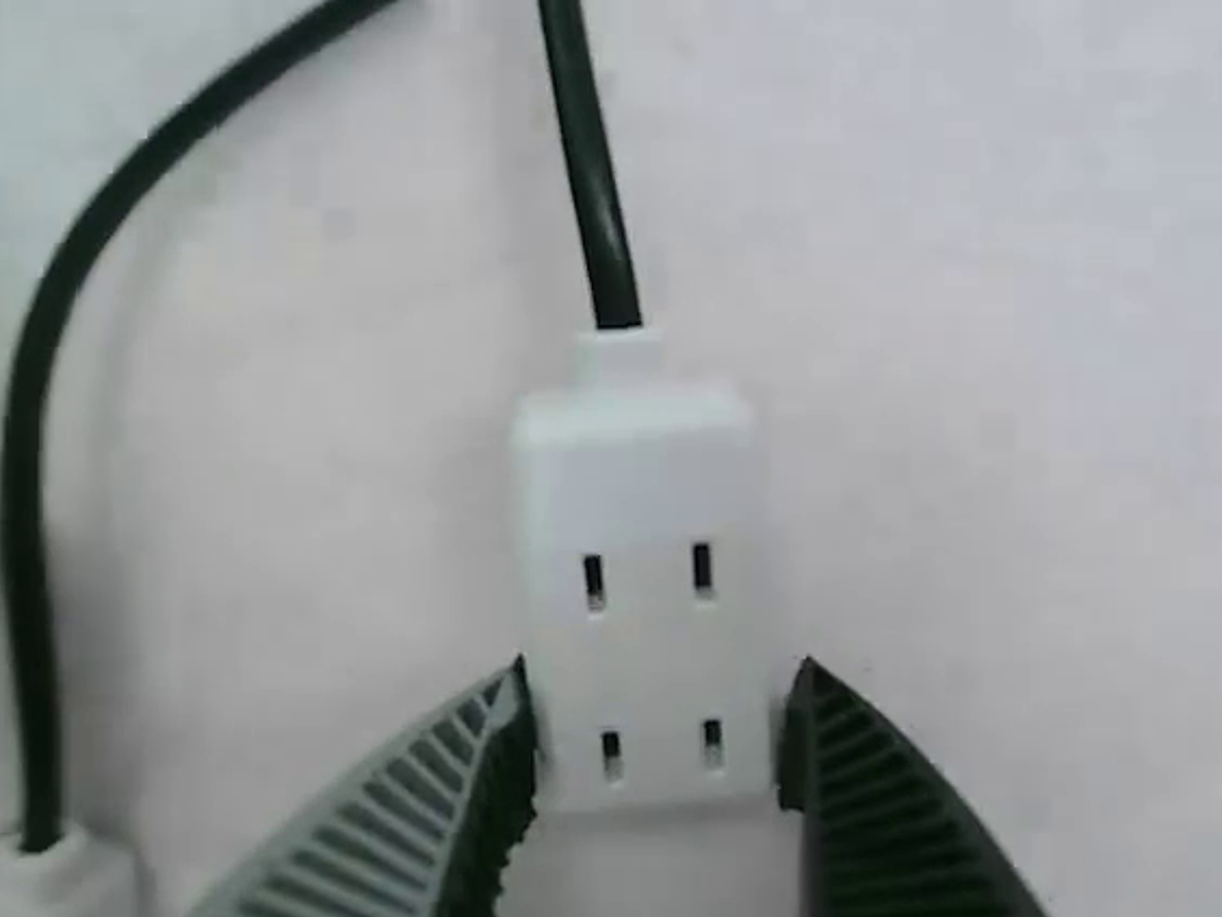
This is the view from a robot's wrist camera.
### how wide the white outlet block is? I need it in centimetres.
roughly 2.7 centimeters

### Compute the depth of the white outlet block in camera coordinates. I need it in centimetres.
roughly 11.2 centimeters

